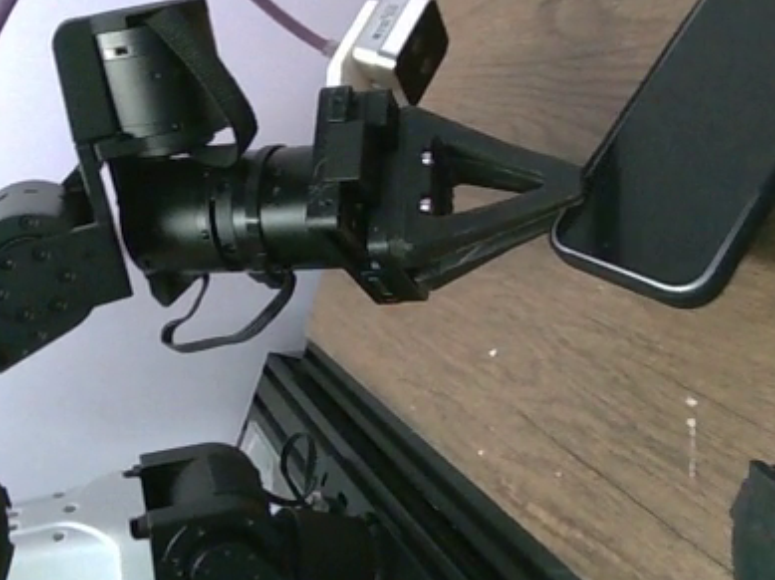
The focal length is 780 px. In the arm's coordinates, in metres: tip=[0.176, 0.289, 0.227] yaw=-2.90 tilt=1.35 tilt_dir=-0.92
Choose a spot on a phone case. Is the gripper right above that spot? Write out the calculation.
Phone case: at (700, 291)
Where the gripper would land: right of the image
Gap right in the image ~ -0.052 m
Gap up in the image ~ 0.115 m
Image right, in the arm's axes = (cos(yaw), sin(yaw)) = (cos(-2.90), sin(-2.90)) = (-0.971, -0.239)
Image up, in the arm's axes = (-sin(yaw), cos(yaw)) = (0.239, -0.971)
Move = gap right * image right + gap up * image up = -0.052 * (-0.971, -0.239) + 0.115 * (0.239, -0.971) = (0.078, -0.099) m
Target = tip + move = (0.176, 0.289) + (0.078, -0.099) = (0.254, 0.190) m
Length of the move = sqrt(0.078**2 + (-0.099)**2) = 0.126 m
Lined up (within 0.02 m)? 0.126 >= 0.02, so no
